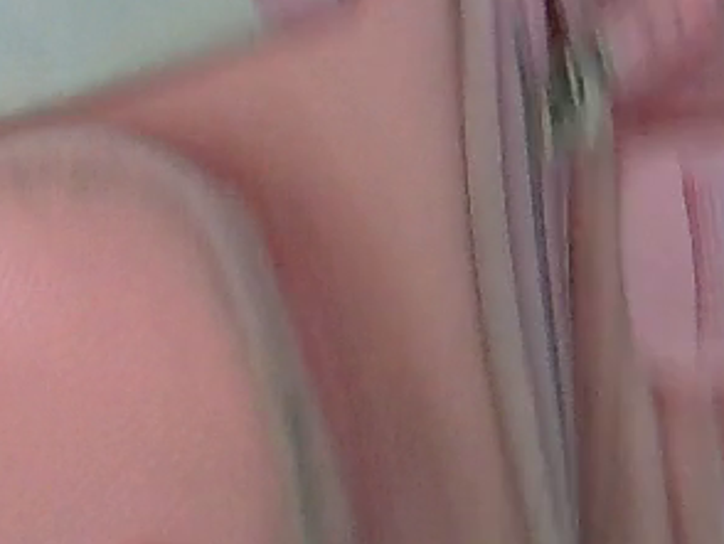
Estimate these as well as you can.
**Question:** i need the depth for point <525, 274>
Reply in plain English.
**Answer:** About 13.9 cm from the camera.

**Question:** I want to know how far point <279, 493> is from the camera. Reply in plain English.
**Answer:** 13.9 cm from the camera.

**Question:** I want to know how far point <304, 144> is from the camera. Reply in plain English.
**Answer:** About 14.4 cm from the camera.

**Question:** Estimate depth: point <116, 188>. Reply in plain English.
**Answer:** 14.8 cm or so.

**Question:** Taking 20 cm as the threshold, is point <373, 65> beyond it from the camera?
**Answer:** no

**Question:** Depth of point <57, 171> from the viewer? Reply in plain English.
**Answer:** Maybe 15.4 cm.

